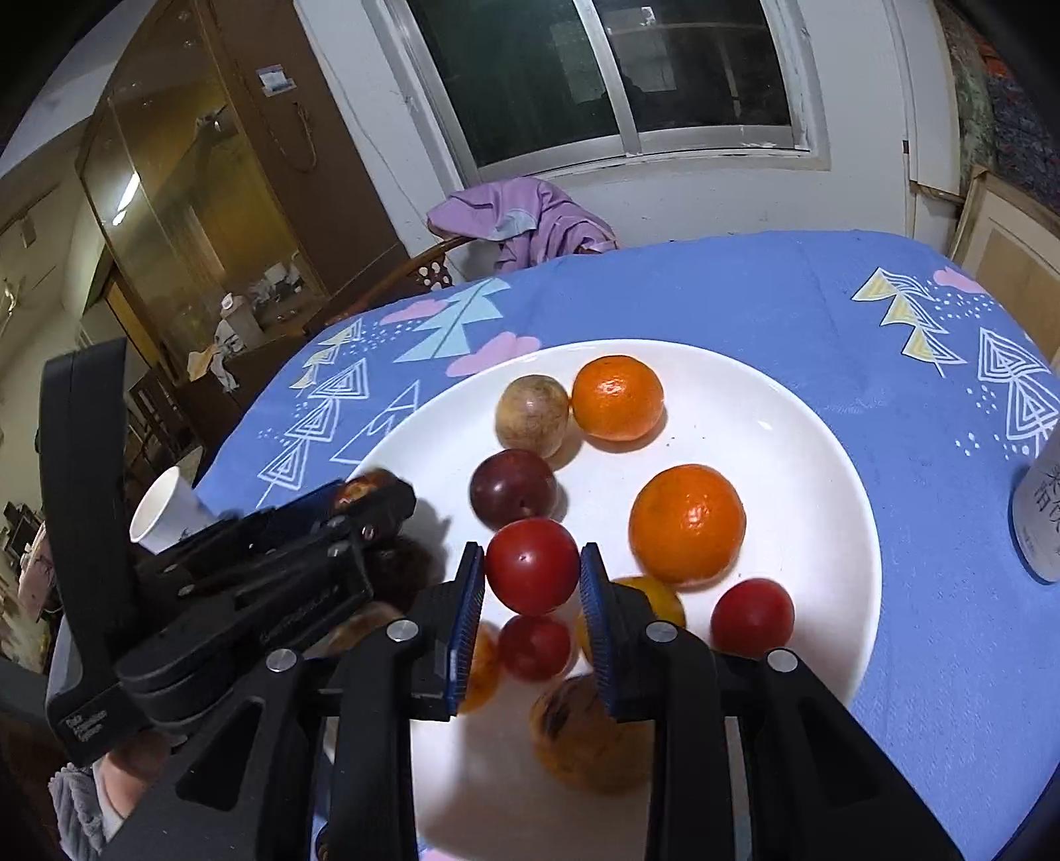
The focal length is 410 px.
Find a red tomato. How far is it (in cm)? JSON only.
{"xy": [531, 560], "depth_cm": 11.5}
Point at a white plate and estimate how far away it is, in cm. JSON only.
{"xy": [487, 802], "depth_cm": 10.9}
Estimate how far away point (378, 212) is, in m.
1.109
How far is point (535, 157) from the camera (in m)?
1.059
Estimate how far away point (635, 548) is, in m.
0.144
